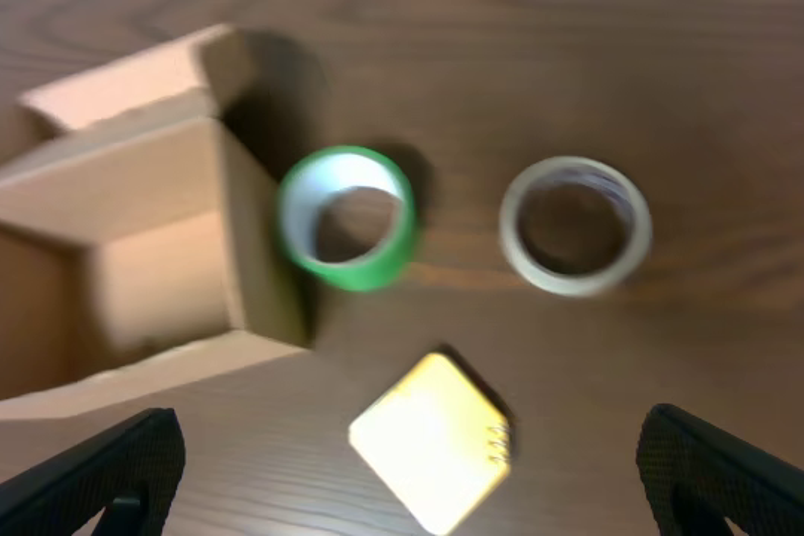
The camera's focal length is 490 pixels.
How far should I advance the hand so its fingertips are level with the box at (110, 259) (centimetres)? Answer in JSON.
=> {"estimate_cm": 27.7}
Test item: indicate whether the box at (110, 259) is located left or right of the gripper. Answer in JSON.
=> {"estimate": "left"}
